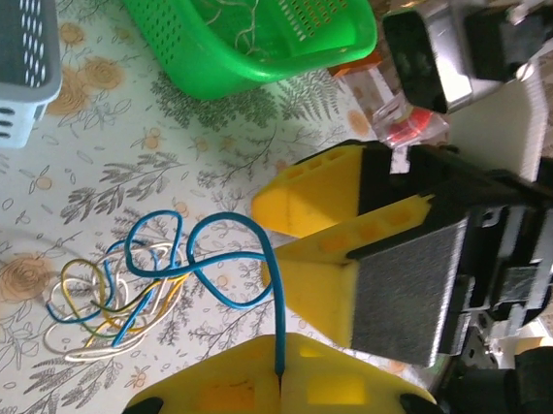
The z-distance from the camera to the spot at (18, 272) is 0.23 m.
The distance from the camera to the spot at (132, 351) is 0.25 m.
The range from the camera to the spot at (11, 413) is 0.20 m.
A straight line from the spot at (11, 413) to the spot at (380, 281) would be 0.22 m long.
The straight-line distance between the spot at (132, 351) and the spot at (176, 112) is 0.20 m.
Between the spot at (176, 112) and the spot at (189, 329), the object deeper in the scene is the spot at (176, 112).
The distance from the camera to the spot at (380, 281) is 0.12 m.
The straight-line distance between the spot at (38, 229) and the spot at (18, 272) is 0.03 m.
